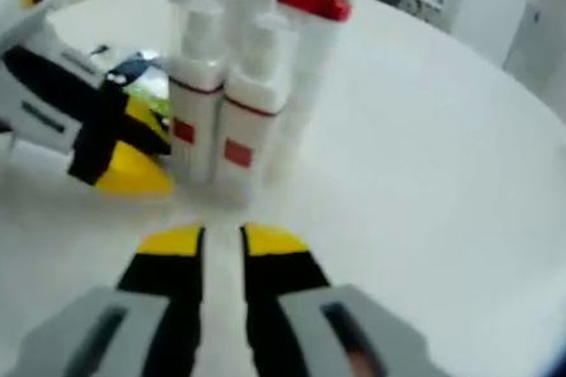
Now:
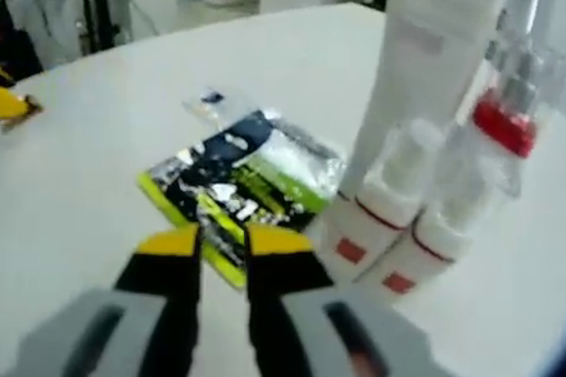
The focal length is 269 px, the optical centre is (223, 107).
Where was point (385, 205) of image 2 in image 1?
[190, 73]
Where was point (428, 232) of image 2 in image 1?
[235, 89]
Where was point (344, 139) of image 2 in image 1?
hidden
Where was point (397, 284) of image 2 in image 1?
[238, 155]
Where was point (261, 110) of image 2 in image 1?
[140, 52]
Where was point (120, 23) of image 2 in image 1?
hidden
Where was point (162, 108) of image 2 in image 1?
hidden
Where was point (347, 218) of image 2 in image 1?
[173, 96]
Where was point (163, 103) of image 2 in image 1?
hidden
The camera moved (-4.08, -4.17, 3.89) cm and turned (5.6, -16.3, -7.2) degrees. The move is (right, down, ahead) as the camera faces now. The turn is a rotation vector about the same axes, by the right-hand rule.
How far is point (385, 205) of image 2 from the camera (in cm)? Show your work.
In image 1: (190, 73)
Lens distortion: too large to triangulate
Depth by eye ≈ 8.4 cm
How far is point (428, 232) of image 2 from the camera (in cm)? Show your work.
In image 1: (235, 89)
Lens distortion: too large to triangulate
Depth by eye ≈ 7.2 cm
